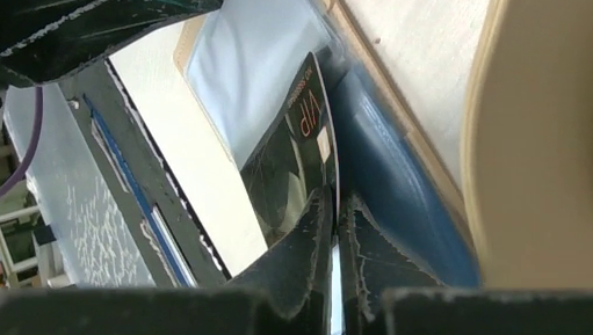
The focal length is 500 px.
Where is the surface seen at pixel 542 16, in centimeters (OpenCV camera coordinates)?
(3.1, -1.9, 5.9)

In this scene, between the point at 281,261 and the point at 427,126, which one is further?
the point at 427,126

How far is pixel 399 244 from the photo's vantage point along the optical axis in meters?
0.138

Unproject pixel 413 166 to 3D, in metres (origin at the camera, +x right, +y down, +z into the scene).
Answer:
(0.031, 0.000, 0.127)

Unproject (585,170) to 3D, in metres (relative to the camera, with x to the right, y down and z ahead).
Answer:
(0.047, 0.001, 0.077)

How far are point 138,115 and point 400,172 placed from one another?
229mm

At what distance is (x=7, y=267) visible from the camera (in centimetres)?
452.6

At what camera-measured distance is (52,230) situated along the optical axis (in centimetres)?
78.1

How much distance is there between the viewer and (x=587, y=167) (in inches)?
3.03

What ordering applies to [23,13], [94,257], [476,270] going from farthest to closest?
[94,257], [23,13], [476,270]

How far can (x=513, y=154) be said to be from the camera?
0.068m

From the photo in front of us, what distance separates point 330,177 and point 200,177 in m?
0.131

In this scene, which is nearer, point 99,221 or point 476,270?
point 476,270

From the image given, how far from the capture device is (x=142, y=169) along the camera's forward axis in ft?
1.122

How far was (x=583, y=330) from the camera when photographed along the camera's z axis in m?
0.031

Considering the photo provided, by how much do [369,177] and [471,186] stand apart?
75 millimetres

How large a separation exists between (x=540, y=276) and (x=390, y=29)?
79 millimetres

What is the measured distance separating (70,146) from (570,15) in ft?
1.654

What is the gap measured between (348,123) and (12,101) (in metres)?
0.787

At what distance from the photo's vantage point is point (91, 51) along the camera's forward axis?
0.644 feet

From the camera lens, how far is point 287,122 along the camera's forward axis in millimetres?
169

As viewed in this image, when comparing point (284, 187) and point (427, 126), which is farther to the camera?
point (284, 187)

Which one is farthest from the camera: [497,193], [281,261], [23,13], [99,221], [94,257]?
[94,257]
